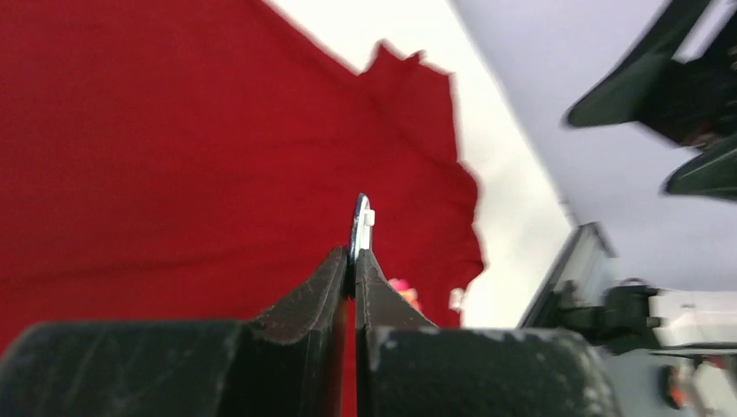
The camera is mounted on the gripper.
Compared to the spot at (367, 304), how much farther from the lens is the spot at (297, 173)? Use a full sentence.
In this image, the spot at (297, 173) is behind the spot at (367, 304) by roughly 31.7 centimeters.
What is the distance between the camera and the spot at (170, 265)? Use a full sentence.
Looking through the camera, the spot at (170, 265) is about 30.5 centimeters away.
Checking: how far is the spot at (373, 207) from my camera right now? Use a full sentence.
In this image, the depth of the spot at (373, 207) is roughly 45.5 centimeters.
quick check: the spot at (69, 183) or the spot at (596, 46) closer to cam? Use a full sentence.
Between the spot at (69, 183) and the spot at (596, 46), the one that comes first in depth is the spot at (69, 183).
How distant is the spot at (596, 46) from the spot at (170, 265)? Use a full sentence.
distance from the spot at (170, 265) to the spot at (596, 46) is roughly 76.4 centimeters
